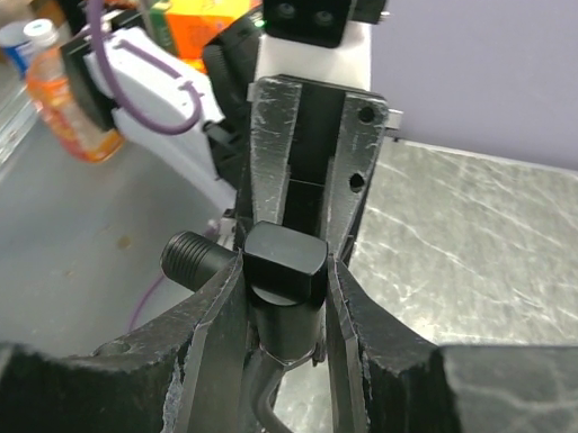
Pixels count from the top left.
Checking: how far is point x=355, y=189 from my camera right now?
21.2 centimetres

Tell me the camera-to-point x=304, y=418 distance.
47.2 centimetres

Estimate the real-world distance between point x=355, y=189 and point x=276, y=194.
3.8 centimetres

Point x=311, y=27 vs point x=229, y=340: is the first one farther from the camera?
yes

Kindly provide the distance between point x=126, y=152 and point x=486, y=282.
55.1 centimetres

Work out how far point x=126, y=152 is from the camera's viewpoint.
69.1 centimetres

